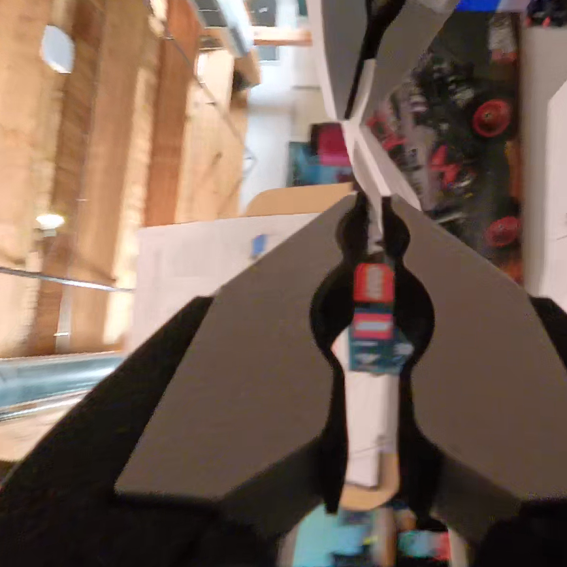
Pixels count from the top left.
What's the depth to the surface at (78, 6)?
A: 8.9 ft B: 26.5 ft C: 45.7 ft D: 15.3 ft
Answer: D
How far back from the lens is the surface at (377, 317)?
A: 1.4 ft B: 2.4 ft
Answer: A
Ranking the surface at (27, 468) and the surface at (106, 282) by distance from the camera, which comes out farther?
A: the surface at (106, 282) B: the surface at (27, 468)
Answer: A
